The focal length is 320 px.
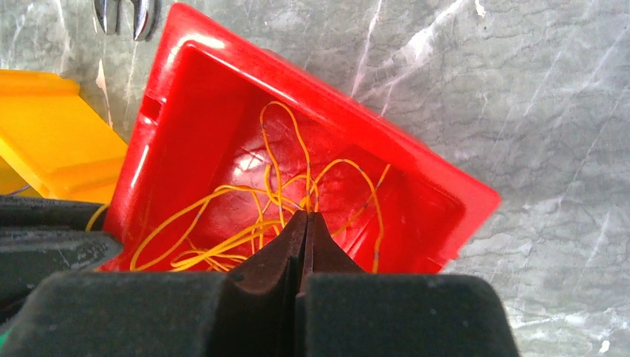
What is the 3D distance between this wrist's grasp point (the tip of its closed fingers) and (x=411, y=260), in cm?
4.9

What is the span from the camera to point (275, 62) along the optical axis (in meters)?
0.100

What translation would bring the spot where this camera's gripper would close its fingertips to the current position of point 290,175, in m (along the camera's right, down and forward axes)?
(-0.012, -0.019, 0.044)

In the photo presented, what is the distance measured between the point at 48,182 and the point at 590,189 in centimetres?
28.1

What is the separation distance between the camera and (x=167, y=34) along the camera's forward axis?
101 millimetres

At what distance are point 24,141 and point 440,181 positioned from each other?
0.228 metres

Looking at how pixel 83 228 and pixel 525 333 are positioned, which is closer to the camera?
pixel 83 228

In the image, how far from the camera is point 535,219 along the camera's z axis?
0.166 metres

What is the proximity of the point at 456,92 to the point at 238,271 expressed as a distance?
141 millimetres

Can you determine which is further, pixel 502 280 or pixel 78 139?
pixel 78 139

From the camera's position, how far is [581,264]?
6.46 inches

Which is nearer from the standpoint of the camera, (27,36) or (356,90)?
(356,90)

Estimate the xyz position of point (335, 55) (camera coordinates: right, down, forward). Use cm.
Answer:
(0.8, -6.8, 18.1)

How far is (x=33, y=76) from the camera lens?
0.225 metres

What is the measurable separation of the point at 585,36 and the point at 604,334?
0.496ft

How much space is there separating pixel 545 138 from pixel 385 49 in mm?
92

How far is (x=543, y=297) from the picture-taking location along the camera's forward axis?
17.4 cm

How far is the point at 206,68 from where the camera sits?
0.119 metres

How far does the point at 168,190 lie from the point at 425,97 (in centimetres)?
13.6

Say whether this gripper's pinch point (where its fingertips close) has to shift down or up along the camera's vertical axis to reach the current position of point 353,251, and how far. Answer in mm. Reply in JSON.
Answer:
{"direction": "down", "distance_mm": 26}

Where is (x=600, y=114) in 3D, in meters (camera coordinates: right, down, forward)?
(0.129, -0.029, 0.147)

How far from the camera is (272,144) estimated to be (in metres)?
0.190

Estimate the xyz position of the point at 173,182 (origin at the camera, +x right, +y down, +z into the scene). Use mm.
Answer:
(-67, 3, 146)

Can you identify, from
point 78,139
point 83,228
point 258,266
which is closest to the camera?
point 258,266

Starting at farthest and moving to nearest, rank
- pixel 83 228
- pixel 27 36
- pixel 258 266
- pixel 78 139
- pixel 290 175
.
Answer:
pixel 27 36 → pixel 78 139 → pixel 290 175 → pixel 83 228 → pixel 258 266

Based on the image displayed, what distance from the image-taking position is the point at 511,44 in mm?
152

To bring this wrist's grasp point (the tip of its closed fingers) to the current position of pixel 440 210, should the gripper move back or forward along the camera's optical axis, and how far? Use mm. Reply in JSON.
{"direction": "back", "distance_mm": 30}
